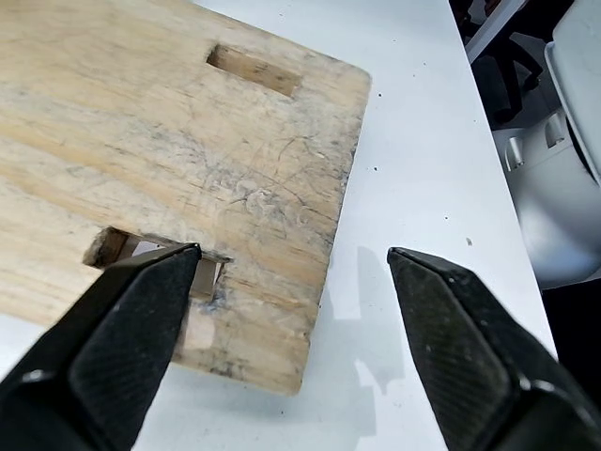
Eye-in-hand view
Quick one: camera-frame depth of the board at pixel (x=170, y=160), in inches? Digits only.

4.0

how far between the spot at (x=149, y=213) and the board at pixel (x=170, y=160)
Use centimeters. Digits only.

2.1

